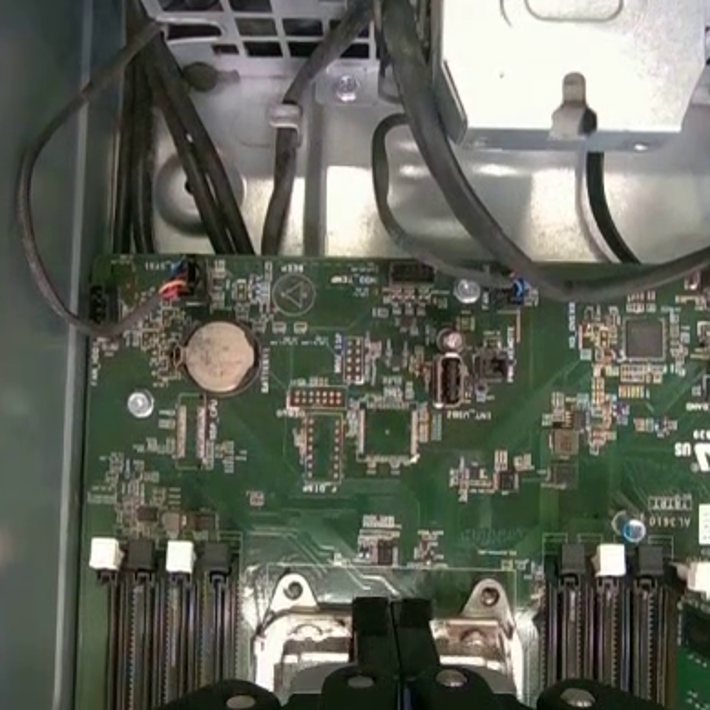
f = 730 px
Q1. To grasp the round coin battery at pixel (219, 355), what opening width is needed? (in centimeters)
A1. Around 2.1 centimeters across.

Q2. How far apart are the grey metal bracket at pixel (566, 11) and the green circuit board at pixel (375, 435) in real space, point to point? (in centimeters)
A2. Best guess: 12.1 centimeters.

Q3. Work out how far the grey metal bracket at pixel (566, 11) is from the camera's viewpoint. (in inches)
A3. 5.2 inches.

